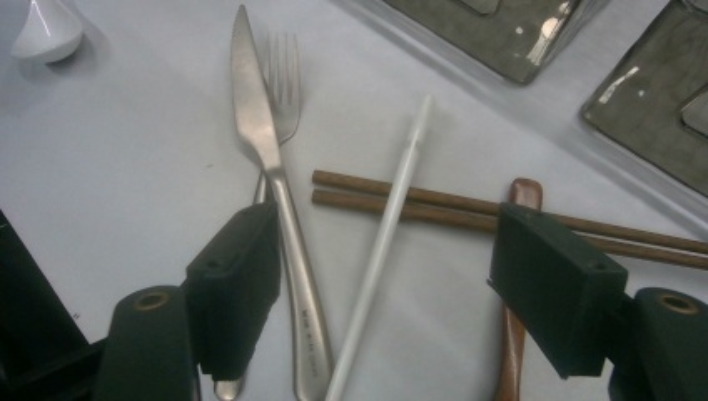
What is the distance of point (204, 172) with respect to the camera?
0.671ft

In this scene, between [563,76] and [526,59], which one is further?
[563,76]

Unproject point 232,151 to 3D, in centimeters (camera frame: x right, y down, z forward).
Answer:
(-7.0, -2.9, 20.9)

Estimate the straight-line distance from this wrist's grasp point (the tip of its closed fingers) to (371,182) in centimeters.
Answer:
7.9

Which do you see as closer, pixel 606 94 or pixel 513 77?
pixel 606 94

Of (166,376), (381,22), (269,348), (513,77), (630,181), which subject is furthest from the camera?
(381,22)

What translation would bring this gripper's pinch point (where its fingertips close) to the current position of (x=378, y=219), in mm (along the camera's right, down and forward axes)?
(4, 3, 78)

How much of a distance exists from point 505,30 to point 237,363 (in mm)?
207

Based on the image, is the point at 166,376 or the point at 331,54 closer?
the point at 166,376

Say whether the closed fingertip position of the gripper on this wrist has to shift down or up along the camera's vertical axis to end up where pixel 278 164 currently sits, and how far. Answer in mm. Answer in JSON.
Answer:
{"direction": "up", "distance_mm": 26}

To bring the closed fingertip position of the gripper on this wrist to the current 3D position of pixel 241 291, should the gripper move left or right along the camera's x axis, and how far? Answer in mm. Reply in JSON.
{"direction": "left", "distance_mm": 31}

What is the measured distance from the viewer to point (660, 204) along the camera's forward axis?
18.9 cm

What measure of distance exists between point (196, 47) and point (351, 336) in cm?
20.9

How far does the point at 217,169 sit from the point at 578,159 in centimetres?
20.2

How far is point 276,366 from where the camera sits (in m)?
0.164

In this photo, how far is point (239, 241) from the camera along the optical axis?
79 mm

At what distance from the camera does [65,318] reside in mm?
175

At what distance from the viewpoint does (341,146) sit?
20.8 centimetres

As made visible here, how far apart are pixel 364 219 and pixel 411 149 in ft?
0.147

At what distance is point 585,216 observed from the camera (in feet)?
0.615

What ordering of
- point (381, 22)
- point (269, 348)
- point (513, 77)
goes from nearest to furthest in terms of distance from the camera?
point (269, 348) → point (513, 77) → point (381, 22)

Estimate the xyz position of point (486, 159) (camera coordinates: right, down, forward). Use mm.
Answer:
(74, -23, 202)

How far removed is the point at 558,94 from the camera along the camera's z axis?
0.218 m

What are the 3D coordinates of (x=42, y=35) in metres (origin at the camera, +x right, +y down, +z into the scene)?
(-0.199, -0.106, 0.231)

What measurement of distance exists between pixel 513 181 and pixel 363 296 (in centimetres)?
9.9

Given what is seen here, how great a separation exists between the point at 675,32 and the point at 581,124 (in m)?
0.066

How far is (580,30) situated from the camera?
0.236 metres
